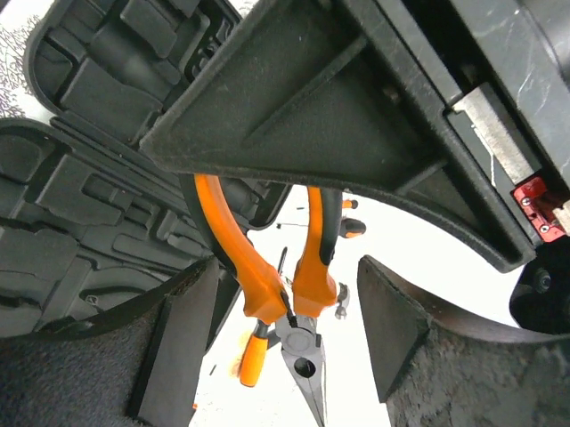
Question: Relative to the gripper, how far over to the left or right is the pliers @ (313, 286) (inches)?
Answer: right 0.4

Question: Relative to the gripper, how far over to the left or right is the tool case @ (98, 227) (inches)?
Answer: left 5.7

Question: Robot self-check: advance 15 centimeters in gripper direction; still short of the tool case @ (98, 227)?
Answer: no

